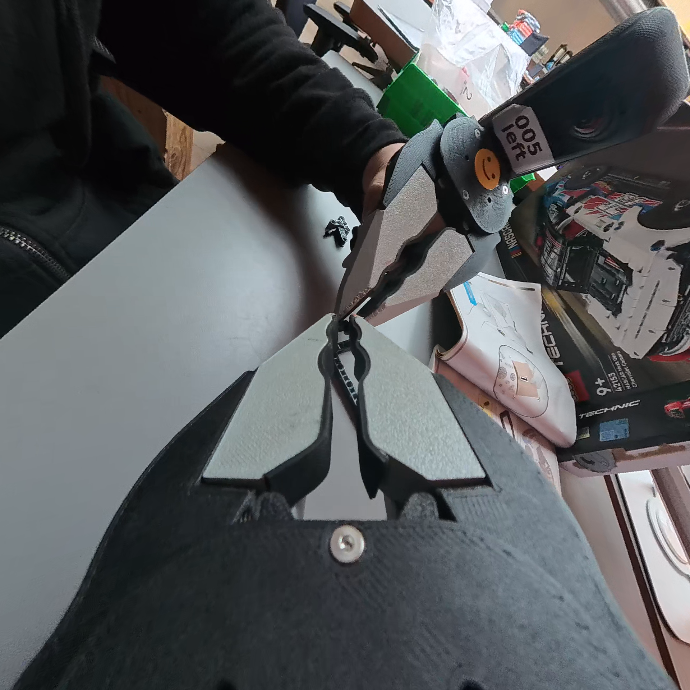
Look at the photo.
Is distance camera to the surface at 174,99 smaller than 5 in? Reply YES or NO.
NO
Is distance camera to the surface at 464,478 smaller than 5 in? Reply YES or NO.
YES
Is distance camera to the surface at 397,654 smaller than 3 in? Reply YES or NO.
YES
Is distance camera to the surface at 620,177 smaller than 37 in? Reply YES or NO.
YES
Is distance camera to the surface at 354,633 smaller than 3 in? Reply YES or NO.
YES
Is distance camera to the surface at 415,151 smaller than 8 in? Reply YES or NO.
YES
